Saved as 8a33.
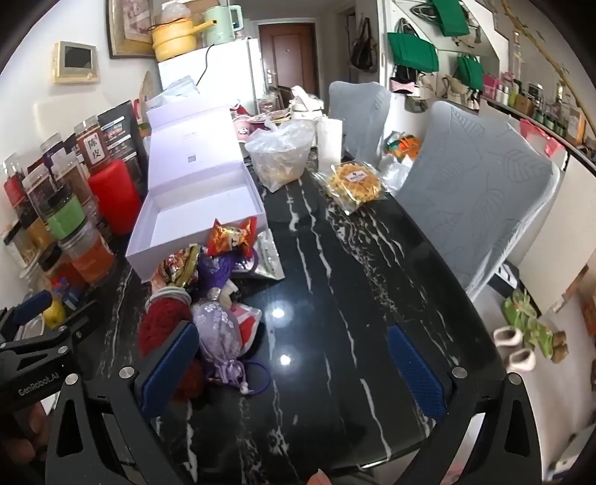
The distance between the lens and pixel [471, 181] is 418 millimetres.
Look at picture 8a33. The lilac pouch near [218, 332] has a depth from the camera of 189 millimetres.
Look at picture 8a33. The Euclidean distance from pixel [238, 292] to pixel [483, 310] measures 1418 millimetres.
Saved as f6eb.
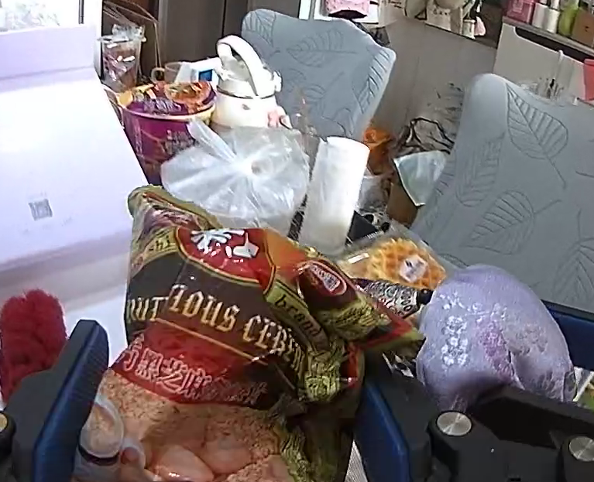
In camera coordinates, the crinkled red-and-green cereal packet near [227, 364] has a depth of 81 millimetres.
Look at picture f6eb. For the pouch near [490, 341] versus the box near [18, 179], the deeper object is the box.
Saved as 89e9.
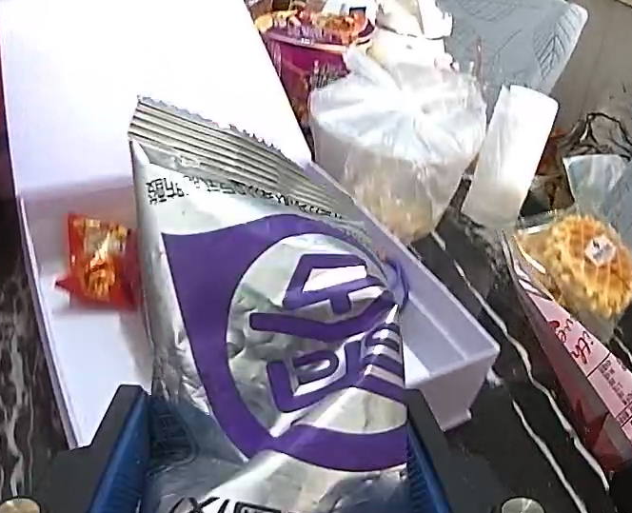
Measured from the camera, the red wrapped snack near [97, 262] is 348 millimetres away.
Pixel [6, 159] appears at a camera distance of 420 millimetres.
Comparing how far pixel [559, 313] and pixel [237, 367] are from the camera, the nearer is pixel [237, 367].
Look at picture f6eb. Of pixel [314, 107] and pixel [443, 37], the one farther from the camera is pixel [443, 37].
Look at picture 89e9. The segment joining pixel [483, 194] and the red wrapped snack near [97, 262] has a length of 344 millimetres.
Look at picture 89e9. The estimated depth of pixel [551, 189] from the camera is 1995 millimetres.
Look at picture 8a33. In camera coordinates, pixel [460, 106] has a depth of 1362 millimetres.
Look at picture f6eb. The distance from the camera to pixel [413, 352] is 103 millimetres.
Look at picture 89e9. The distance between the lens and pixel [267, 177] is 117 millimetres.
